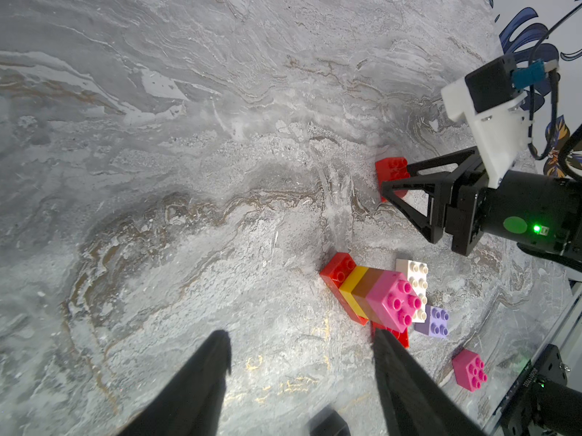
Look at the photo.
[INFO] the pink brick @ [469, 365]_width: 3.9 cm
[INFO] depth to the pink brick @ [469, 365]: 31.3 cm
